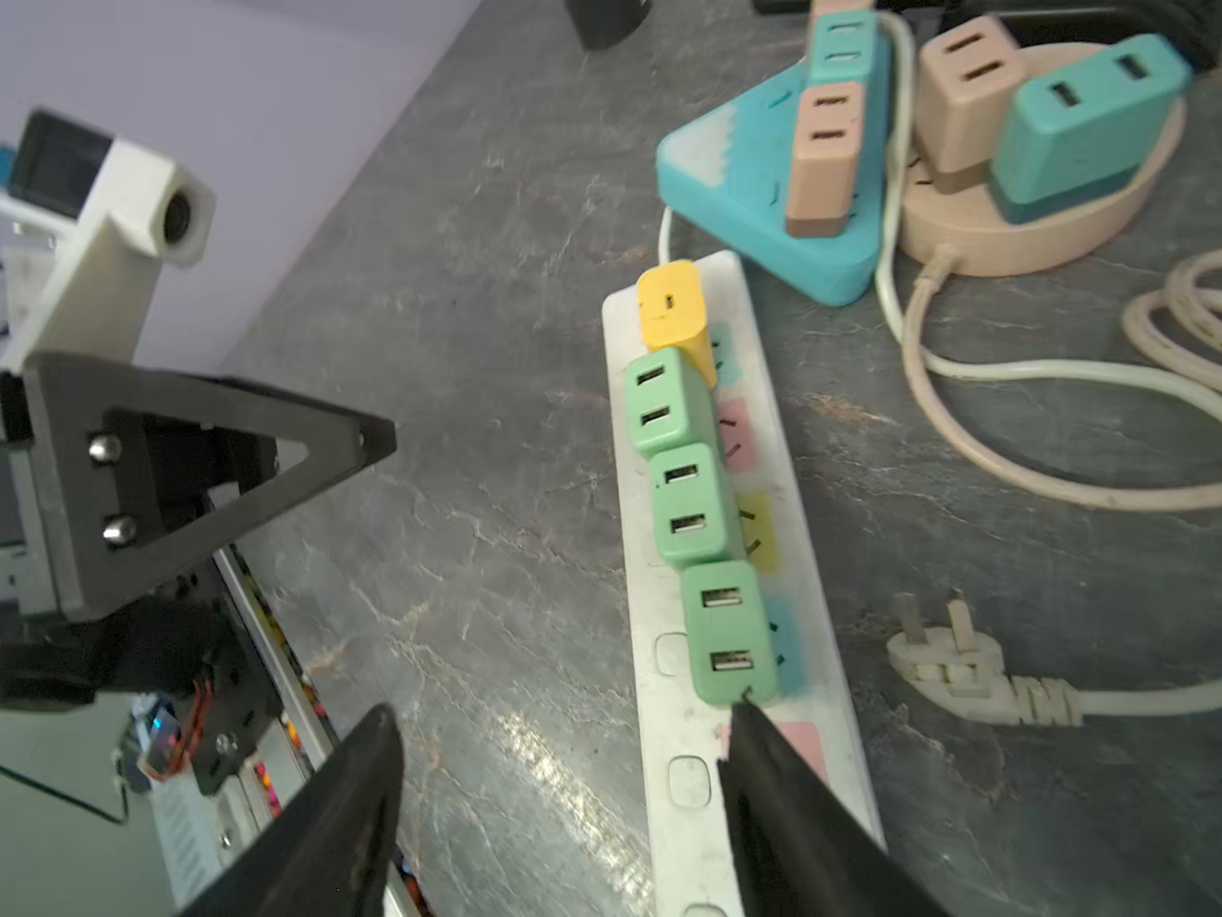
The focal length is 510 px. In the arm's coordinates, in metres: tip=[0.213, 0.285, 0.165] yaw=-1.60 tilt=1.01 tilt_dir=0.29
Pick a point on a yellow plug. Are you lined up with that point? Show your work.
Yellow plug: at (669, 288)
Where the gripper would land if lowered vertically: (703, 741)
Gap right in the picture ≈ 0.015 m (measured parallel to the ground, though from here the point appears left of the landing spot)
Gap up in the picture ≈ 0.167 m
Picture right, in the arm's axes = (cos(yaw), sin(yaw)) = (cos(-1.60), sin(-1.60)) = (-0.029, -1.000)
Picture up, in the arm's axes = (-sin(yaw), cos(yaw)) = (1.000, -0.029)
Move = gap right · picture right + gap up · picture up = 0.015 · (-0.029, -1.000) + 0.167 · (1.000, -0.029) = (0.167, -0.020) m
Target = tip + move = (0.213, 0.285) + (0.167, -0.020) = (0.380, 0.265) m
Length of the move = √(0.167² + (-0.020)²) = 0.168 m
Lined up (within 0.02 m)? 0.168 ≥ 0.02, so no
